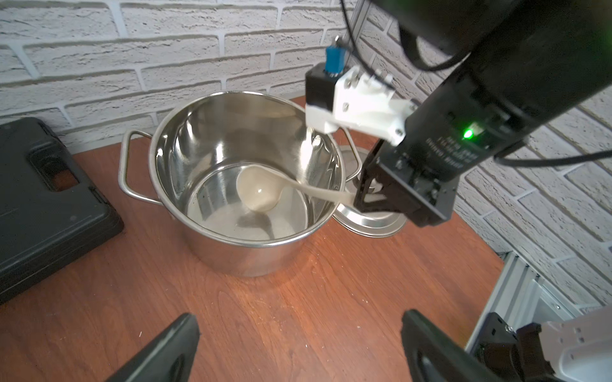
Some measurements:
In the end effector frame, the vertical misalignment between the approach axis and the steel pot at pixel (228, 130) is 1 cm up.
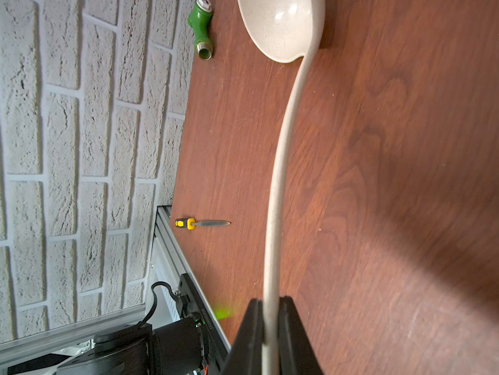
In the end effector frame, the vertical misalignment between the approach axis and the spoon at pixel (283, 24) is 13 cm up.
